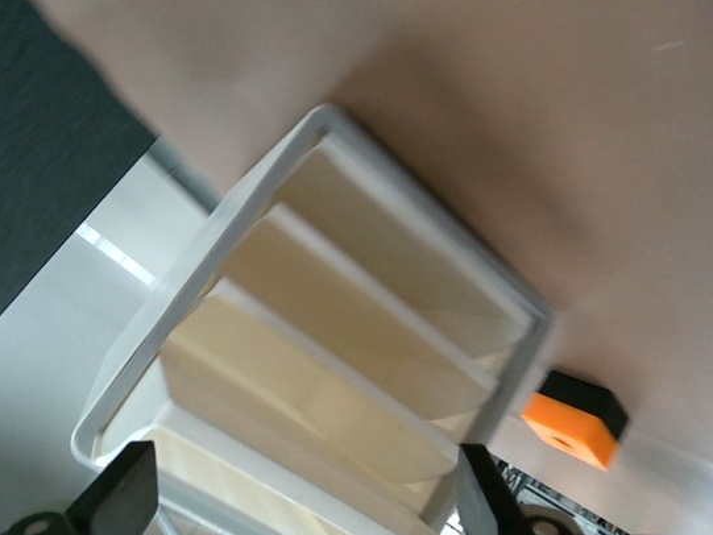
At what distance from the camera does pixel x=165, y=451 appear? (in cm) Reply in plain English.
Looking through the camera, pixel x=165, y=451 is about 34.4 cm away.
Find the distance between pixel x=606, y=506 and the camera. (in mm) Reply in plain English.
Looking through the camera, pixel x=606, y=506 is about 1066 mm away.
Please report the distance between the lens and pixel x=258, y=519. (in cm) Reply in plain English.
Measured from the camera, pixel x=258, y=519 is 36.0 cm away.
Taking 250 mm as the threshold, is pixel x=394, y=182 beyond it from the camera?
yes
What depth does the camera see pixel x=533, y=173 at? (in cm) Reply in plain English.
The depth of pixel x=533, y=173 is 31.8 cm.
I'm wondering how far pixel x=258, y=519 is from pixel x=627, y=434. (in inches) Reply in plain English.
Going straight from pixel x=627, y=434 to pixel x=258, y=519 covers 18.3 in.
